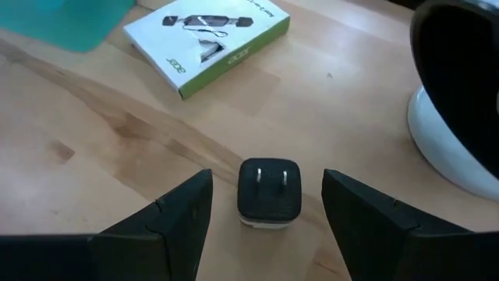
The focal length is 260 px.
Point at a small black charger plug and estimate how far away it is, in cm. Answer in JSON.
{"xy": [268, 198], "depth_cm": 12.1}
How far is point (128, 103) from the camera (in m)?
0.191
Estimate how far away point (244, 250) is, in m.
0.146
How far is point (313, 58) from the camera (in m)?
0.210
